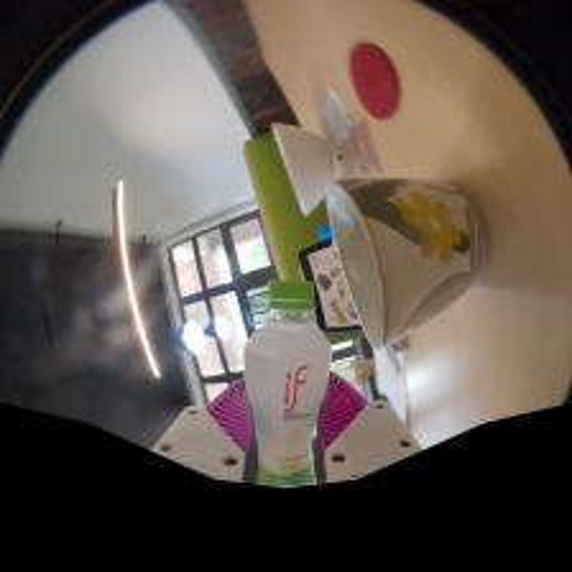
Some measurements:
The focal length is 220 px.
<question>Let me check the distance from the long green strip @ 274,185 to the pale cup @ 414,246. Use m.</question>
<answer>Close to 1.20 metres.</answer>
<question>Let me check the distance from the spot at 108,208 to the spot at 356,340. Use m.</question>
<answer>Close to 3.30 metres.</answer>
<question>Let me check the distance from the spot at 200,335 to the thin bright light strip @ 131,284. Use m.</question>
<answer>Close to 1.19 metres.</answer>
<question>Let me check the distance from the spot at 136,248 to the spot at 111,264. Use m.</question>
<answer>Close to 0.51 metres.</answer>
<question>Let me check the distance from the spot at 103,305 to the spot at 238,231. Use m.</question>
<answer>Close to 2.26 metres.</answer>
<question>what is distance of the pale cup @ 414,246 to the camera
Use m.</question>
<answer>Depth: 0.09 metres.</answer>
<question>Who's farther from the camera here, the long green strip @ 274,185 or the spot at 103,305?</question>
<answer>The farther one is the spot at 103,305.</answer>
